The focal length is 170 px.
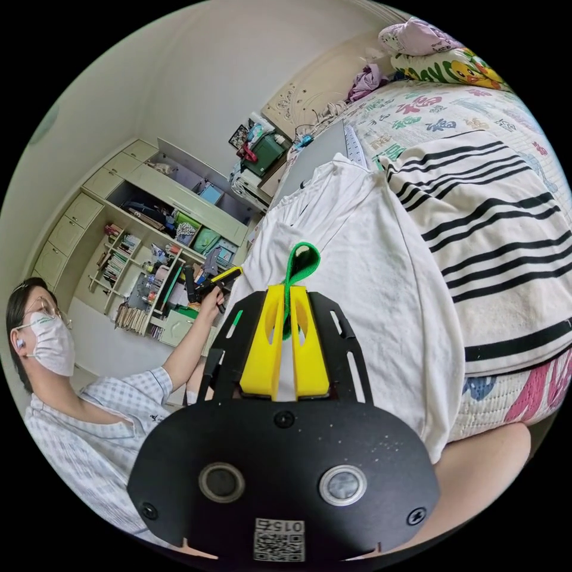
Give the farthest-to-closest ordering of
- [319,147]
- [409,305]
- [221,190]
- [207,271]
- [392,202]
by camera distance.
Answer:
[221,190], [207,271], [319,147], [392,202], [409,305]

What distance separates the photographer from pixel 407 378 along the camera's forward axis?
0.494 feet

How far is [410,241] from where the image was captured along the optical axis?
20.4cm

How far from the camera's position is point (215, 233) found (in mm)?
2775

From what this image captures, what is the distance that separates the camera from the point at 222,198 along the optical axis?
3061 millimetres

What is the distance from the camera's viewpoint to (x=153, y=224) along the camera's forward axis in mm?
2055

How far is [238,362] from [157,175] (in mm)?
3693

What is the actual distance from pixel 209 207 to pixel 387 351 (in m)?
3.381

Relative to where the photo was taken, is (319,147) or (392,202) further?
(319,147)

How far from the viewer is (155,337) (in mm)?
2048

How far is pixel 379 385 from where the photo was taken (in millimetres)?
170

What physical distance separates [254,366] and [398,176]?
0.369 m

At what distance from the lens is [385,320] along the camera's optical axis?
0.200 m

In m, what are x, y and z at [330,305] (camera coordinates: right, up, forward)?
(0.026, -0.009, 0.098)

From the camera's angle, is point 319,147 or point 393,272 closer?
point 393,272

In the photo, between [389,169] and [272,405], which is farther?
[389,169]

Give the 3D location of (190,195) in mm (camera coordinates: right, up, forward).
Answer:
(-1746, 1748, 2489)

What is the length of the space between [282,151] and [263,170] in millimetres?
408

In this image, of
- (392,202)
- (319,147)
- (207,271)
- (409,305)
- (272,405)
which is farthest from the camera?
(207,271)

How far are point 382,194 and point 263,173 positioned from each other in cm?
256.0

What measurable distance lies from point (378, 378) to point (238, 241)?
127.36 inches

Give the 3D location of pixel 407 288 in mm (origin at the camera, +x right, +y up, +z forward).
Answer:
(161, 4, 190)

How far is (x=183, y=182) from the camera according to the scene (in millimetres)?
2604
